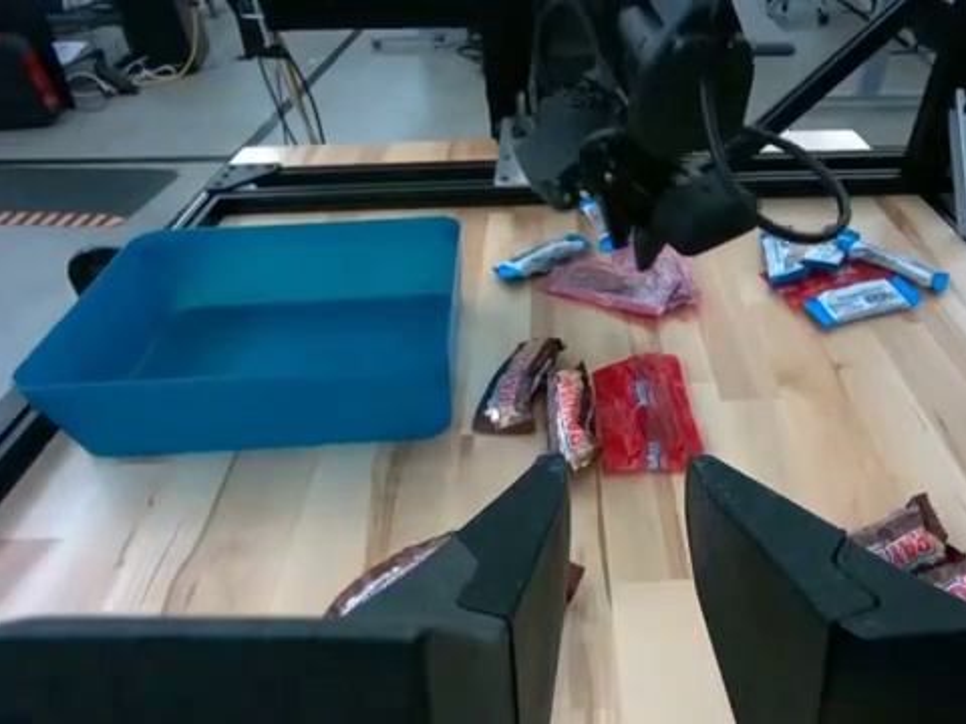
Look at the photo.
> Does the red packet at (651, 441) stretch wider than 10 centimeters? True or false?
false
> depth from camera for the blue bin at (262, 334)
0.510 meters
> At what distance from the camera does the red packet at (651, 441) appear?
0.408 meters
